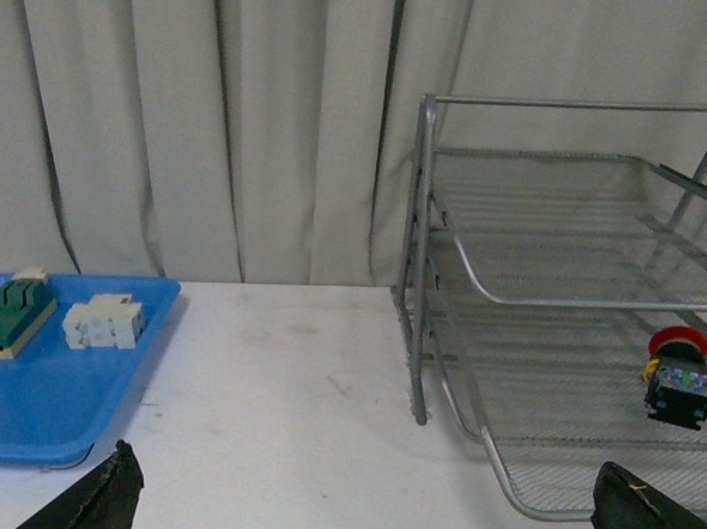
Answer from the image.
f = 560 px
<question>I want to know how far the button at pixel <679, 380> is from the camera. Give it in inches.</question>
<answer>14.7 inches.</answer>
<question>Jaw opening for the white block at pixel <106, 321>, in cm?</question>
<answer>8.6 centimeters.</answer>
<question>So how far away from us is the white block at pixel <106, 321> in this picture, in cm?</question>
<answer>60.1 centimeters.</answer>
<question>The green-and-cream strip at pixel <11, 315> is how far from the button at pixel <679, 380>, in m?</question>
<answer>0.632 meters.</answer>
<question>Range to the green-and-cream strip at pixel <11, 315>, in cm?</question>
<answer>62.4 centimeters.</answer>
